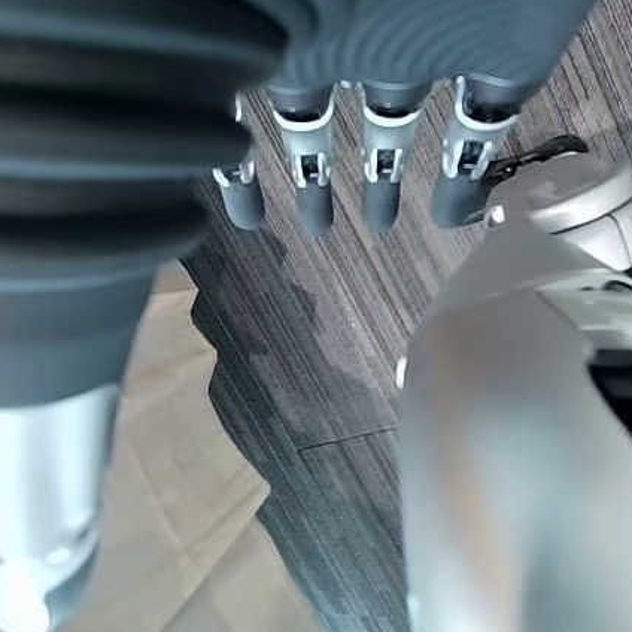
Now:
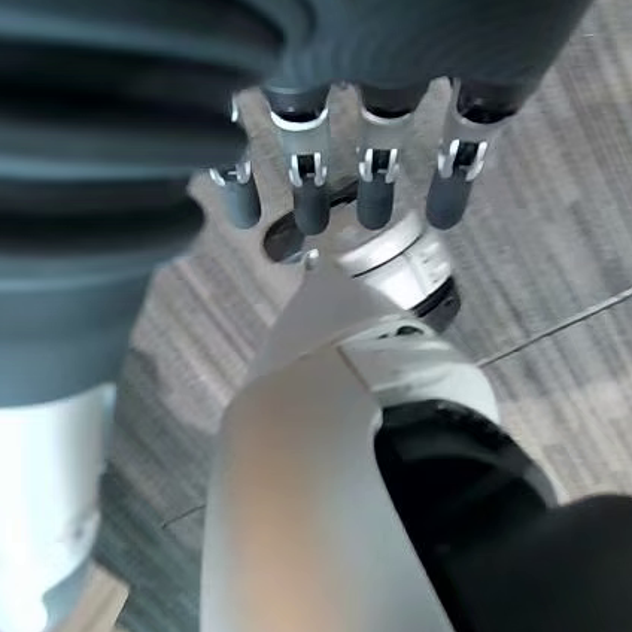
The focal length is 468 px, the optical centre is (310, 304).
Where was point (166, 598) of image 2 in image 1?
[290, 514]
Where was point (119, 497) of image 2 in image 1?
[269, 414]
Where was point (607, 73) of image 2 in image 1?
out of view
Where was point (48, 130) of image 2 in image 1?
on the gripper
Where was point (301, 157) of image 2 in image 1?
on the gripper
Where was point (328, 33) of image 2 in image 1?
on the gripper
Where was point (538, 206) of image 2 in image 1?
out of view
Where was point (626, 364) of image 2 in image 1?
out of view
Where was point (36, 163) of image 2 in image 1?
on the gripper
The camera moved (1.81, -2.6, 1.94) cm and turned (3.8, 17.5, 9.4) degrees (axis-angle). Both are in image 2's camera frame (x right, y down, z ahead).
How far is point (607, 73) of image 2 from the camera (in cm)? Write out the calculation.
Match in image 1: out of view, so can't triangulate
Depth: about 51.8 cm
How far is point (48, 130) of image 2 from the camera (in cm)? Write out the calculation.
Match in image 1: it moves with the camera, so can't triangulate
Depth: about 4.7 cm
